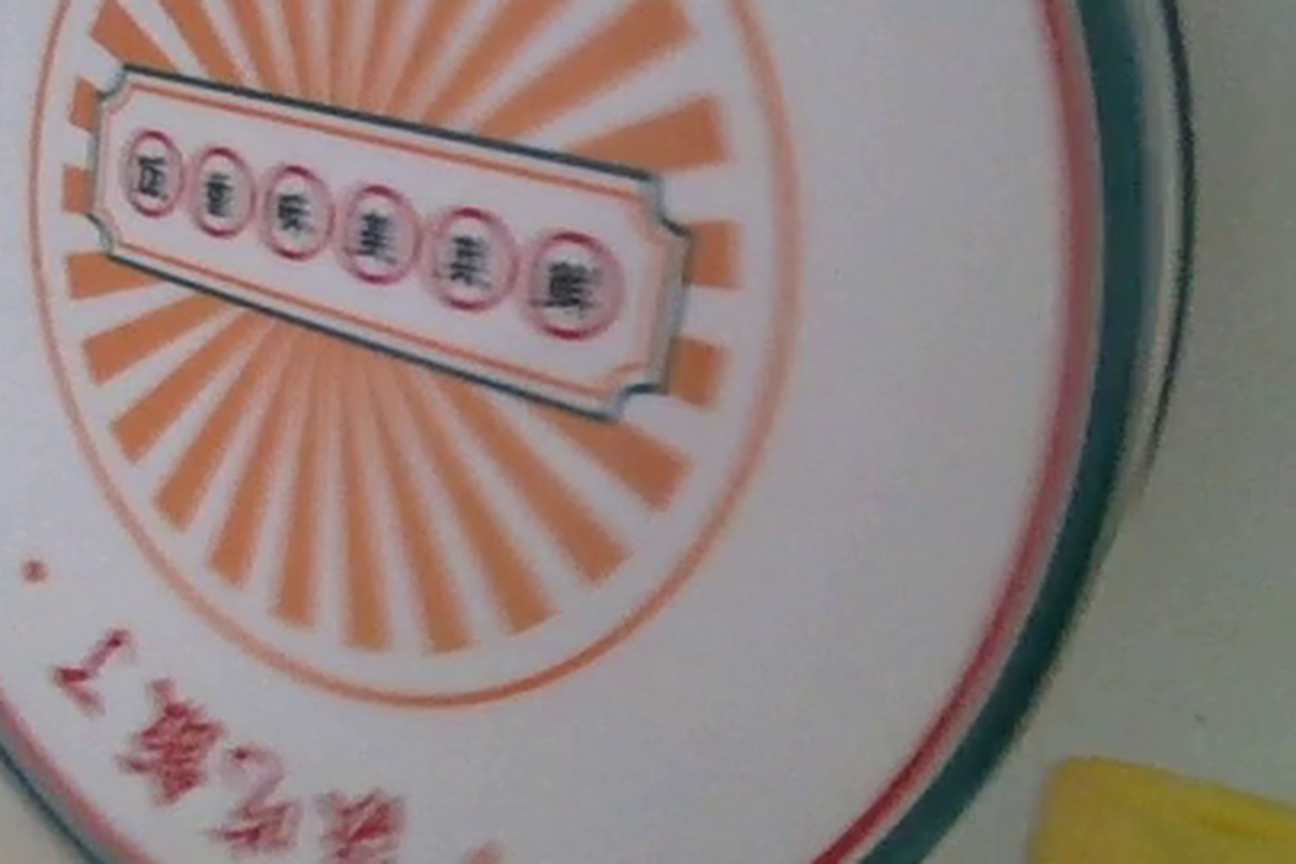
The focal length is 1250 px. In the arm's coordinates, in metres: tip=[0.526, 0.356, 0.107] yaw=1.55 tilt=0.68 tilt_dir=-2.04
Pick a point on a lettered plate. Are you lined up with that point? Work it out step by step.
Lettered plate: at (500, 132)
Going straight down, the gripper lands at: (730, 642)
Offset right in the image ≈ -0.028 m
Offset up in the image ≈ 0.050 m
Image right, in the arm's axes = (cos(yaw), sin(yaw)) = (cos(1.55), sin(1.55)) = (0.021, 1.000)
Image up, in the arm's axes = (-sin(yaw), cos(yaw)) = (-1.000, 0.021)
Move = offset right × image right + offset up × image up = -0.028 × (0.021, 1.000) + 0.050 × (-1.000, 0.021) = (-0.051, -0.027) m
Goal = tip + move = (0.526, 0.356) + (-0.051, -0.027) = (0.475, 0.329) m
Distance to move = √((-0.051)² + (-0.027)²) = 0.058 m
Lined up (within 0.02 m)? 0.058 ≥ 0.02, so no
